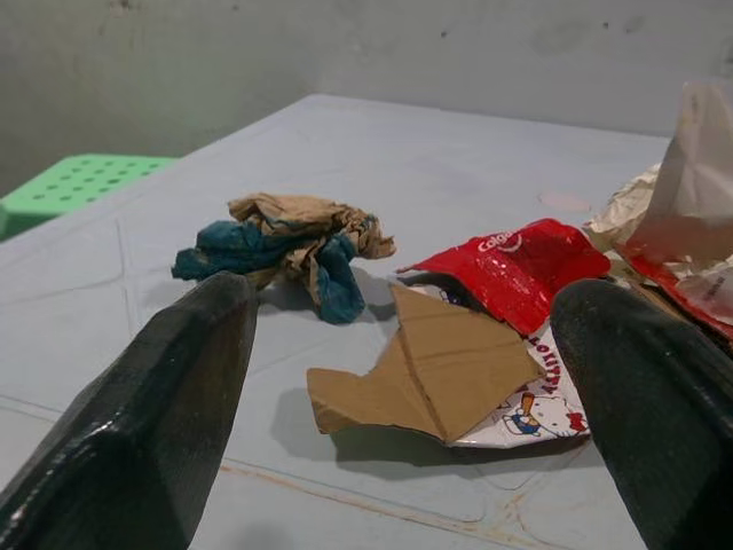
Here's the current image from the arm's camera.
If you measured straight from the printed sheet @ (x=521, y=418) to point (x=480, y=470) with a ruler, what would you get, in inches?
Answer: It comes to 1.1 in.
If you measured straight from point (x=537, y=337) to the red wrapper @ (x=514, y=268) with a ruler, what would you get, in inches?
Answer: It comes to 1.9 in.
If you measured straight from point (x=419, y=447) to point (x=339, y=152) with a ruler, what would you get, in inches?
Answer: It comes to 16.1 in.
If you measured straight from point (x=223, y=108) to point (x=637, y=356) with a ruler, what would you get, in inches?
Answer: It comes to 36.9 in.
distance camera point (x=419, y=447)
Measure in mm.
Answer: Roughly 191 mm from the viewpoint.
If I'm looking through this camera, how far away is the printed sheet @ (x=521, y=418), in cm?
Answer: Roughly 19.5 cm.
